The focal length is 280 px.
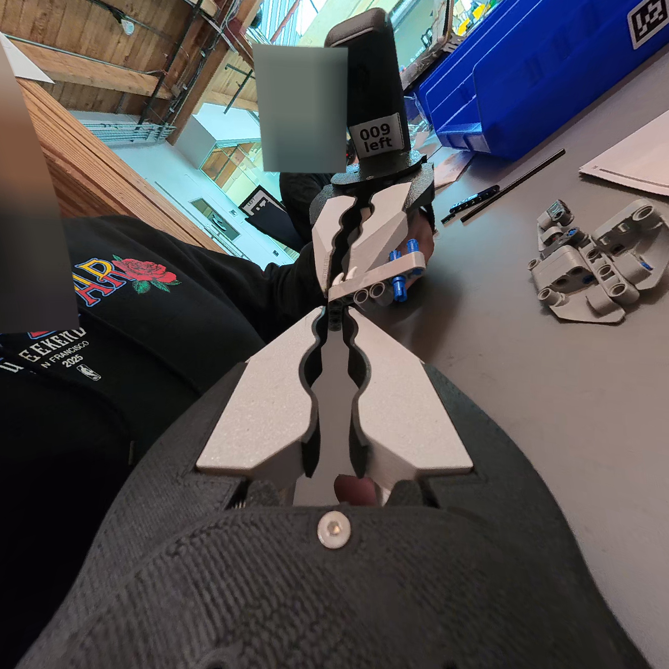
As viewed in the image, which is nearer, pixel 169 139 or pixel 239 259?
pixel 239 259

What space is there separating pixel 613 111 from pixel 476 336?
24.9 centimetres

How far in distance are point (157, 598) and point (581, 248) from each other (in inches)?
8.67

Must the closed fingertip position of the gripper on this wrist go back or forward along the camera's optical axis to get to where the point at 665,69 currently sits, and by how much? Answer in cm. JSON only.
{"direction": "forward", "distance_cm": 7.5}

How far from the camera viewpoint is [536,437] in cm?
12.3

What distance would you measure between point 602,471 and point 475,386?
6.4cm

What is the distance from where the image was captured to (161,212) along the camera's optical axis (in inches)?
30.22

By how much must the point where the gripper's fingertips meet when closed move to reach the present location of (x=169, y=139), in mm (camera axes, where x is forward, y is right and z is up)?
(4517, -2750, 3234)

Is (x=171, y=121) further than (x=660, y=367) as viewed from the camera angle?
Yes

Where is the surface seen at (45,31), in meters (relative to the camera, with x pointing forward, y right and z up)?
(2.640, -2.716, 2.847)

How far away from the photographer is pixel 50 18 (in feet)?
8.512

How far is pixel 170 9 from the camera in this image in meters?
3.514

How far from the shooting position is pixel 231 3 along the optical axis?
3694 mm

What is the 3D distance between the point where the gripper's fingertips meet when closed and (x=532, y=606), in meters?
0.127

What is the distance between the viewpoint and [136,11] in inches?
125.54

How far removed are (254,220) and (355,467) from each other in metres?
1.957

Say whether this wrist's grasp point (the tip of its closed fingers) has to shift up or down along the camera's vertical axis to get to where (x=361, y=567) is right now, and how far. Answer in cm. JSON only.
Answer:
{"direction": "down", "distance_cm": 5.2}

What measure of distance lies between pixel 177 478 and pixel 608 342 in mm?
174

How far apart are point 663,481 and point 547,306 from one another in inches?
3.83

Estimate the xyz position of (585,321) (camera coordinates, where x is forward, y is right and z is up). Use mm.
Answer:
(139, 125, 7)

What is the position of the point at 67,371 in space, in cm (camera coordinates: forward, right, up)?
(20.9, -19.9, -2.7)

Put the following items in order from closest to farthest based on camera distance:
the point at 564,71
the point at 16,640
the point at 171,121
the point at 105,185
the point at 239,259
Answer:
the point at 16,640
the point at 564,71
the point at 239,259
the point at 105,185
the point at 171,121

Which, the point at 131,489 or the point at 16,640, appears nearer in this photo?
the point at 131,489

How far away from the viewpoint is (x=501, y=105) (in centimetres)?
27.4

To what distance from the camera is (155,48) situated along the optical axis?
3776 mm

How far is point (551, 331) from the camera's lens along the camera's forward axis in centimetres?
15.0

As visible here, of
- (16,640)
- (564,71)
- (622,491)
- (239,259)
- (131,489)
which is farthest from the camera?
(239,259)
